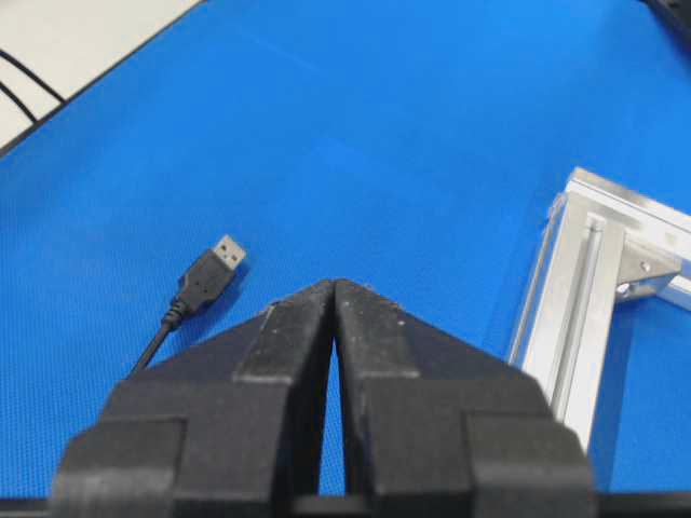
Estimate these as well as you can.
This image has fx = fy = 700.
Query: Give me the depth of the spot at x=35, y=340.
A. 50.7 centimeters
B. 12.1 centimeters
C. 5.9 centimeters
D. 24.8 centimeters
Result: D
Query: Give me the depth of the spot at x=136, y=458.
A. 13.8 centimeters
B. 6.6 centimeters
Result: B
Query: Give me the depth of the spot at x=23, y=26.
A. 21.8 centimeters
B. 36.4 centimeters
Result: B
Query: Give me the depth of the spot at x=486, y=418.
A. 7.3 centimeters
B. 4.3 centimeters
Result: A
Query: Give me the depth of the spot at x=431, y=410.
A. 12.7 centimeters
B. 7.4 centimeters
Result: B
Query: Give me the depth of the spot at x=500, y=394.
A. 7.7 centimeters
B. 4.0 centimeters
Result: A
